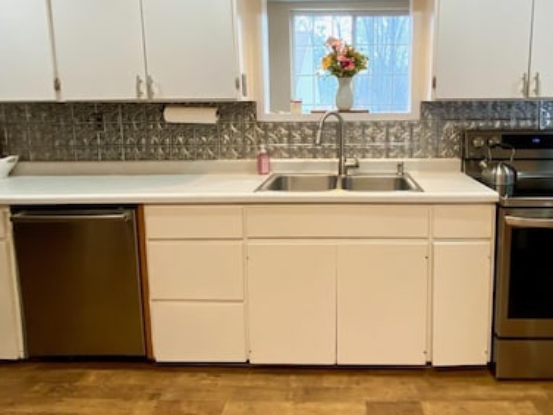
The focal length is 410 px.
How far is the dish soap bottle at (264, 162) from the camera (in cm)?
252.3
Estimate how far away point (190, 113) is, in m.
2.469
